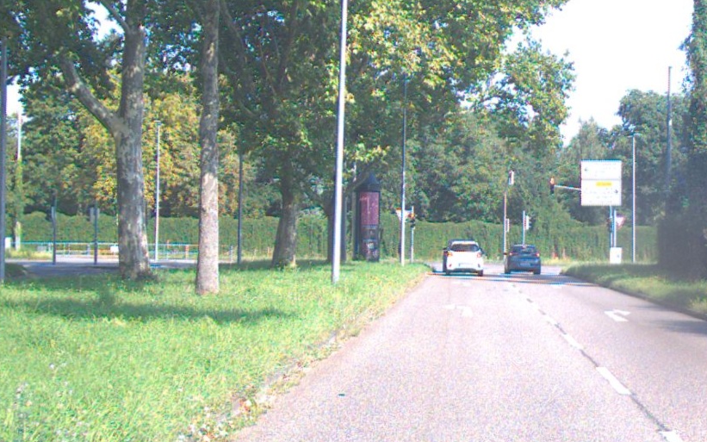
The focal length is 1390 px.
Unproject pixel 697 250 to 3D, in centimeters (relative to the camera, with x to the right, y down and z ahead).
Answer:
(1186, 97, 4706)

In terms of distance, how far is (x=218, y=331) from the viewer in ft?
51.2

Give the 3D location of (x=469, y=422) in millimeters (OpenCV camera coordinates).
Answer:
(972, 1612, 11642)

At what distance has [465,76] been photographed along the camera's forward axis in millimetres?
57827

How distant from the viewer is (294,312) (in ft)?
64.6

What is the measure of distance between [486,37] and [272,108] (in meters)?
7.67

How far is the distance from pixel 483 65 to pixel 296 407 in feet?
162

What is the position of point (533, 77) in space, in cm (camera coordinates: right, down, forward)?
(887, -674, 6815)

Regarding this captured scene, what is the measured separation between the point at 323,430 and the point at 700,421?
130 inches

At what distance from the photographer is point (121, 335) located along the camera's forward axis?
50.1 ft

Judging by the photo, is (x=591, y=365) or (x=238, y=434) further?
(x=591, y=365)

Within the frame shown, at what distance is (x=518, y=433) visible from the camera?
10958 millimetres

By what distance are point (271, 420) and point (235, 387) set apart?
0.70 metres

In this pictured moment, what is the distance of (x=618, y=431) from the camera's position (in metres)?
11.2

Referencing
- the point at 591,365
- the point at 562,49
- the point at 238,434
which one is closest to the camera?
the point at 238,434

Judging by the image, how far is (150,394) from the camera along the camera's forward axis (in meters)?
10.1

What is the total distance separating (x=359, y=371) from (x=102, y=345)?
3143 millimetres

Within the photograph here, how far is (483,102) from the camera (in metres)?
67.5

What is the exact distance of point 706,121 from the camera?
46851 millimetres

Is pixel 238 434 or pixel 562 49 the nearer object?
pixel 238 434

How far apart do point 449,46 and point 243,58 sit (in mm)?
8117

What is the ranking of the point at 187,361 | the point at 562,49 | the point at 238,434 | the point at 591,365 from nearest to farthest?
the point at 238,434, the point at 187,361, the point at 591,365, the point at 562,49

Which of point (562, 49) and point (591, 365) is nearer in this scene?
point (591, 365)
